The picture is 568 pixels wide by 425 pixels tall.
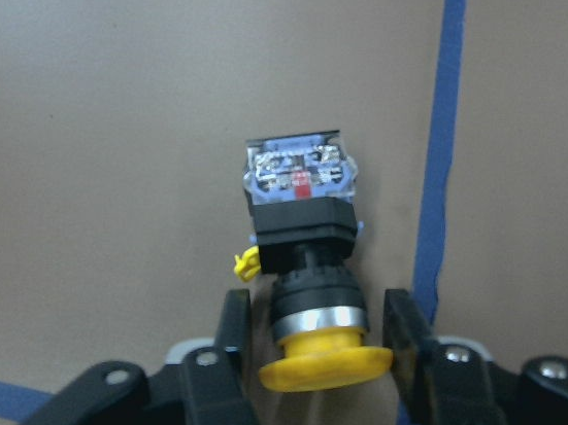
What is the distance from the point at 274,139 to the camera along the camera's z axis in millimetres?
164

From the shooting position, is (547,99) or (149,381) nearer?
(149,381)

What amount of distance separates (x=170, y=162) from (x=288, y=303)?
3.28 inches

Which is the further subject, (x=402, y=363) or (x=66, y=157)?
(x=66, y=157)

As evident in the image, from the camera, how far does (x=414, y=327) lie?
129 millimetres

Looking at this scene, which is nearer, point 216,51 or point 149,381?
point 149,381

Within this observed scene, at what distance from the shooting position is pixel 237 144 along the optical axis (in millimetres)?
196

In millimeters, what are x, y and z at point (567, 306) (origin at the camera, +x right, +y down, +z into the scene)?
(98, 33, 168)

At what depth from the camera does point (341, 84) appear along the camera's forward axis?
0.677 ft

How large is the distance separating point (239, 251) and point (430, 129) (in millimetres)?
92

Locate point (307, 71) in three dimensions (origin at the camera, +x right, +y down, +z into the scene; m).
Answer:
(0.010, -0.062, 0.209)

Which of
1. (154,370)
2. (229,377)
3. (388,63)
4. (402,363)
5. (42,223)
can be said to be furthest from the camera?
(388,63)

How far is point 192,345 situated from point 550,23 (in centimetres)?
20.7

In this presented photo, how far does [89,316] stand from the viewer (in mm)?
170

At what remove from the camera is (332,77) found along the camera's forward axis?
0.208m

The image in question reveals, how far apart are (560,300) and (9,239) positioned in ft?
0.661

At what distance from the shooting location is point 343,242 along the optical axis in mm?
152

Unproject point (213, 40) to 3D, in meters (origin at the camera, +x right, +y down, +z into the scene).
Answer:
(-0.032, -0.078, 0.217)

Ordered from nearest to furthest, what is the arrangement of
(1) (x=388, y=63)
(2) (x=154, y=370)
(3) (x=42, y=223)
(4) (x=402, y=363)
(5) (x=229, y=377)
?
(5) (x=229, y=377) < (4) (x=402, y=363) < (2) (x=154, y=370) < (3) (x=42, y=223) < (1) (x=388, y=63)

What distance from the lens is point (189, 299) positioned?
172 millimetres

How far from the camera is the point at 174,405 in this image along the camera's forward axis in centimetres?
8.8

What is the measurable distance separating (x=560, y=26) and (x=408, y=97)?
82mm

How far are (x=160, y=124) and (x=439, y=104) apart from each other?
0.384ft
